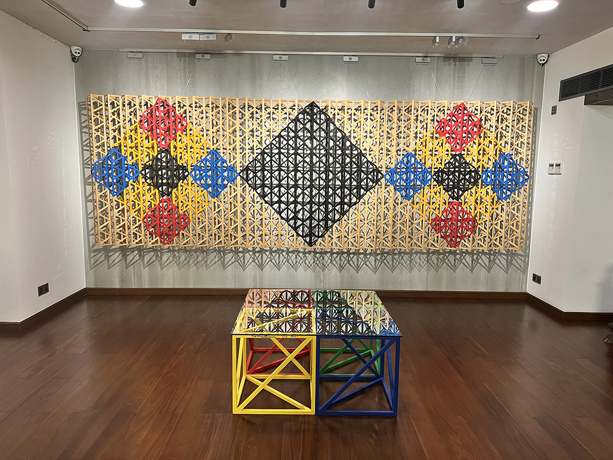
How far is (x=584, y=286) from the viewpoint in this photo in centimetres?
458

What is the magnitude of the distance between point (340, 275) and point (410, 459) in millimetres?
3174

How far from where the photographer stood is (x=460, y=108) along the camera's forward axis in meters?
5.07

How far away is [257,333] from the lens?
256 centimetres

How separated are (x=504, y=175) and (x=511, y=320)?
1736 millimetres

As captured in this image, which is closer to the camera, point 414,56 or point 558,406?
point 558,406

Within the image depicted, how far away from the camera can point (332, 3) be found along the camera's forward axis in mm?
3557

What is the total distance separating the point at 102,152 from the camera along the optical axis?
510 cm

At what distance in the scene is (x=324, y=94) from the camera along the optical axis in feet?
16.9

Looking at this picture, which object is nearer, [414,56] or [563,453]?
[563,453]

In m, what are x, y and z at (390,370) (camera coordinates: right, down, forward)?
(0.55, 0.93, 2.82)

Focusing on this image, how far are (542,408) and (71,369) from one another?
3379mm

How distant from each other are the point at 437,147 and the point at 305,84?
1.75 metres

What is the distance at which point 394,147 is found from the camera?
16.6ft

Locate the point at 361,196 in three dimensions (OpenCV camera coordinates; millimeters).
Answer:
(664, -411, 5160)

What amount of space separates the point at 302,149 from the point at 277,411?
126 inches

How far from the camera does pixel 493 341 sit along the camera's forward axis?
13.0 feet

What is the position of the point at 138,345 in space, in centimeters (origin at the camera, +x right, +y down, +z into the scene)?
(-148, 102, 375)

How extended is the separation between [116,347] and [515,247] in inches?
178

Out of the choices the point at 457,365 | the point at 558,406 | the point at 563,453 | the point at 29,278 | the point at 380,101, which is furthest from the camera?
the point at 380,101

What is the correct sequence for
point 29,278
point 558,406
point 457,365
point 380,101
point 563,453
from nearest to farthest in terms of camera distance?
1. point 563,453
2. point 558,406
3. point 457,365
4. point 29,278
5. point 380,101

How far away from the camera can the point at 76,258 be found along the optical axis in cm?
511

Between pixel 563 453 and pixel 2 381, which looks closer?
pixel 563 453
